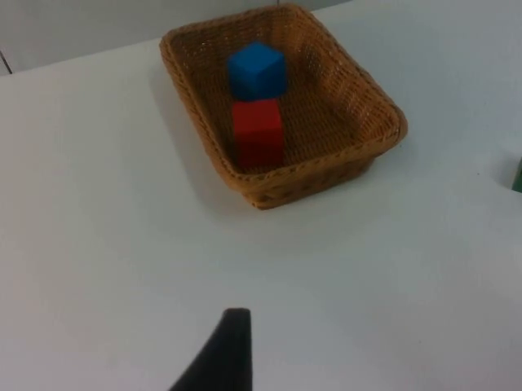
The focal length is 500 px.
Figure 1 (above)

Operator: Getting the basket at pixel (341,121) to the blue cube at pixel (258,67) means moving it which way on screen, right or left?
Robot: left
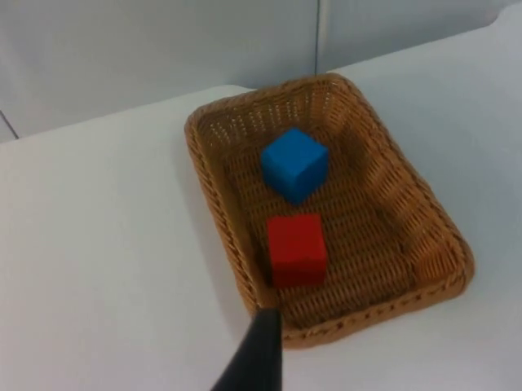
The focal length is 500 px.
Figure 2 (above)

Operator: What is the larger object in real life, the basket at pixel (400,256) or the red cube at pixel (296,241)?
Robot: basket
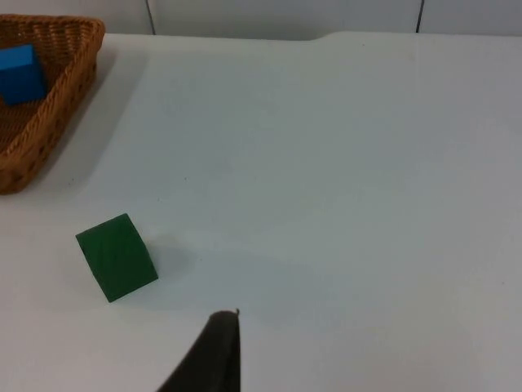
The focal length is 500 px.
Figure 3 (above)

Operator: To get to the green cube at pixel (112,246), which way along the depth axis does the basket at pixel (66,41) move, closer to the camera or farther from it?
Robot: closer
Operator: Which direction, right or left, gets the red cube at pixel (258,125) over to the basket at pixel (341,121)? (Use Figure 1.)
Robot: right
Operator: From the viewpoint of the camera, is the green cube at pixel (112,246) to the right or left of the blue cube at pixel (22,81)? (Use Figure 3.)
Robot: right
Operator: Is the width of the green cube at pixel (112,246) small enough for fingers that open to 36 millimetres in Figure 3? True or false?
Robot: False
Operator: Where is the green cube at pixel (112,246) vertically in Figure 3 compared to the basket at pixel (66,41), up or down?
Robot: down
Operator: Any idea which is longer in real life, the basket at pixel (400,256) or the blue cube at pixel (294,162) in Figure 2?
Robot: basket
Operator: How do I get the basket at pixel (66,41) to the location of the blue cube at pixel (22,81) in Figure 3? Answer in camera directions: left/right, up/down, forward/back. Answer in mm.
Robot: left by 30, then down by 71, then back by 62
